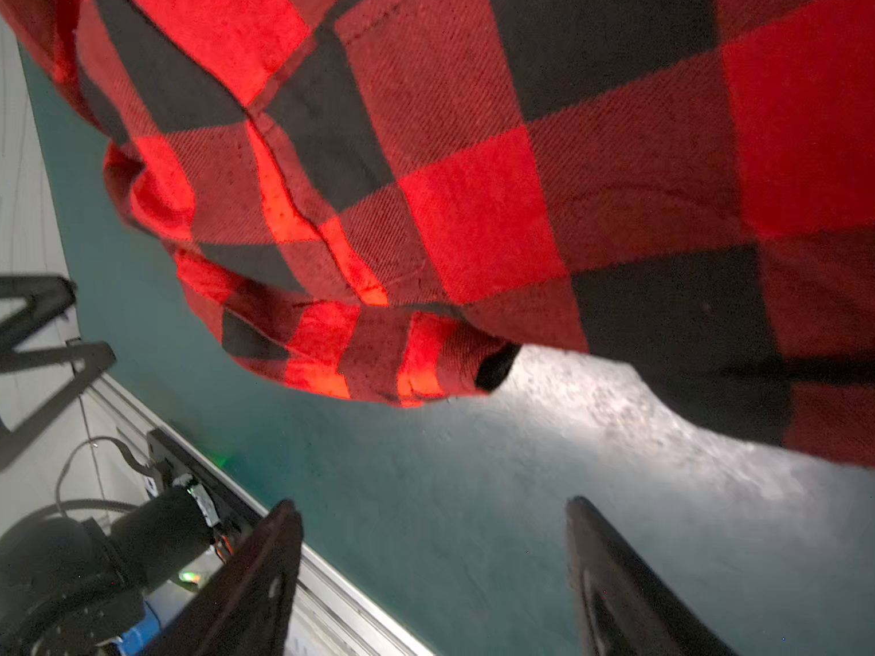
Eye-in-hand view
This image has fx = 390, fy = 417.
Prompt: Sideways distance, fingertips to the cloth near <431, 167>?
Response: 0.2 inches right

Prompt: If we only count the gripper's forward direction, how far is the cloth near <431, 167> from the fingertips?
Response: 1.9 inches

